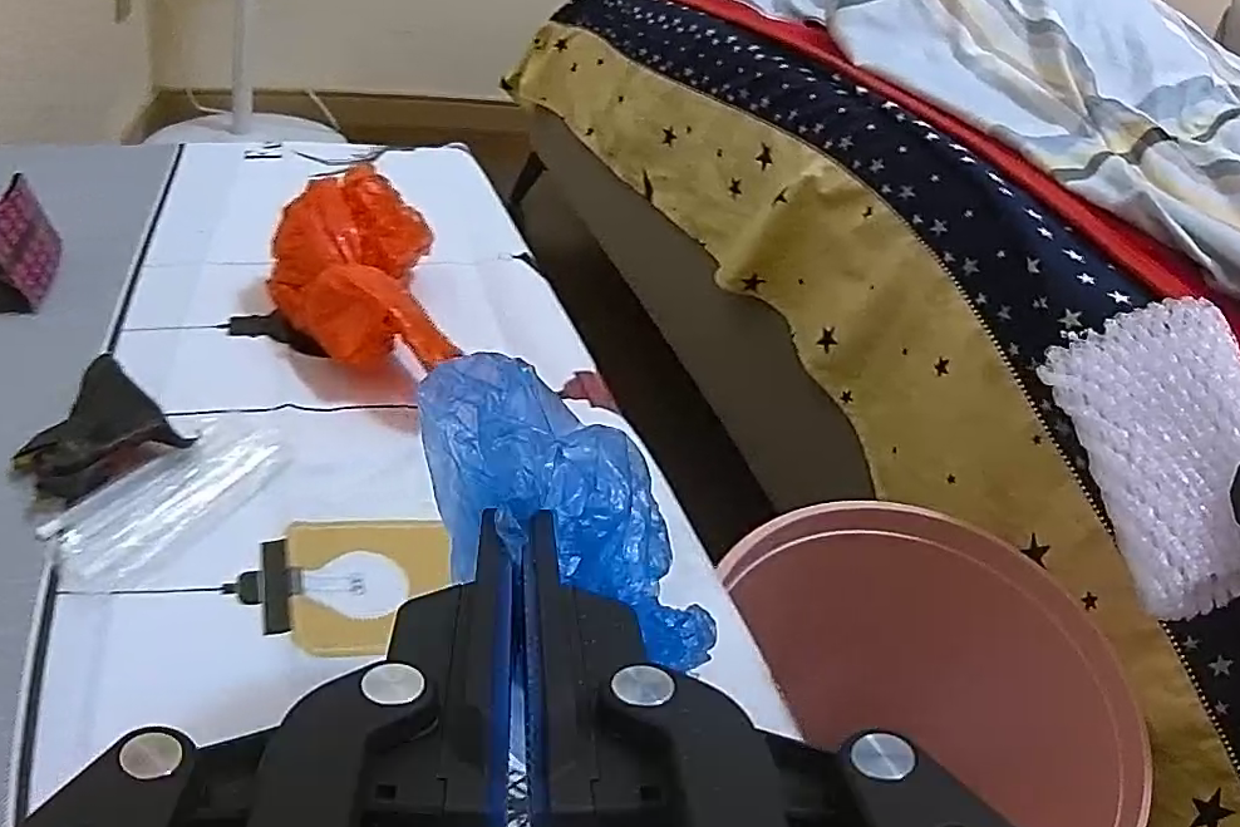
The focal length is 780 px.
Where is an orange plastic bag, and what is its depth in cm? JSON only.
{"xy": [348, 262], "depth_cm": 34.7}
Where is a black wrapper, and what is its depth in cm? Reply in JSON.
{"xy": [97, 429], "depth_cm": 27.2}
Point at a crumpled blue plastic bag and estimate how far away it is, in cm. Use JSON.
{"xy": [555, 487], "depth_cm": 12.4}
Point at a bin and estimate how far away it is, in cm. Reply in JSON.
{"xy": [933, 650], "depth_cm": 37.8}
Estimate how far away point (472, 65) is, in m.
1.575
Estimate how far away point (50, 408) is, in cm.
29.4
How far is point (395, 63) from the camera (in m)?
1.520
